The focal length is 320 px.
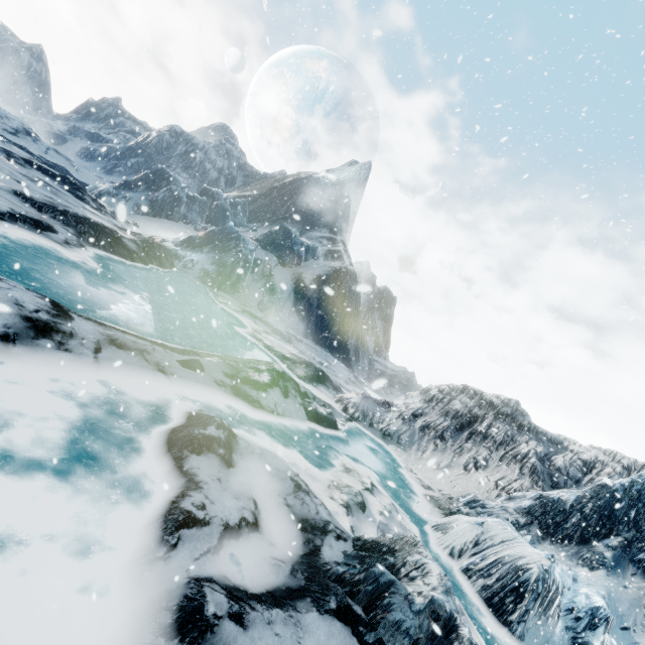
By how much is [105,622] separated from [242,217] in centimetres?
5040

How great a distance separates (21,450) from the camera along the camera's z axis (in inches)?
157

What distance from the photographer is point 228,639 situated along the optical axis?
3041mm

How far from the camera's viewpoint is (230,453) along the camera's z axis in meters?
6.04

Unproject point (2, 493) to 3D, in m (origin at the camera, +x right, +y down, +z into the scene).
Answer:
(-3.43, 1.83, 3.46)

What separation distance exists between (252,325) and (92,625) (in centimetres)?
2029

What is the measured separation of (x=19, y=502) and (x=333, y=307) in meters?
34.9

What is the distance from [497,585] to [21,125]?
6746 centimetres

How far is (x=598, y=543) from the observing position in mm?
10039

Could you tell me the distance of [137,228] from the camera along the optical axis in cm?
3114

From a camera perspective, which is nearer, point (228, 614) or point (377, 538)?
point (228, 614)

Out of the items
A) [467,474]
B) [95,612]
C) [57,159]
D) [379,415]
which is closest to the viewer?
[95,612]

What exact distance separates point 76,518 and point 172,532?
42.9 inches

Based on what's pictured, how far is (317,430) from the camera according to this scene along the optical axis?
36.4 feet

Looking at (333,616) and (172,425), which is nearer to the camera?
(333,616)

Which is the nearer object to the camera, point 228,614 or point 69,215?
point 228,614

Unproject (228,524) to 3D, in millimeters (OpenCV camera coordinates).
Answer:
(-1316, 2822, 4504)

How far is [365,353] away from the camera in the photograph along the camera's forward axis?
42.2 metres

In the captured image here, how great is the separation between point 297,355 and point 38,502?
52.4ft

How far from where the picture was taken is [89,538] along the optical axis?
3.59 metres

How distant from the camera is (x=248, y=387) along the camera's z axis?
377 inches

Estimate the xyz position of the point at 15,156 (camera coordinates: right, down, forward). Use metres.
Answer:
(-20.46, -11.05, 21.50)

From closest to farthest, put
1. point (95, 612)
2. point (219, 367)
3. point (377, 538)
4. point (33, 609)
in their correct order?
point (33, 609)
point (95, 612)
point (377, 538)
point (219, 367)
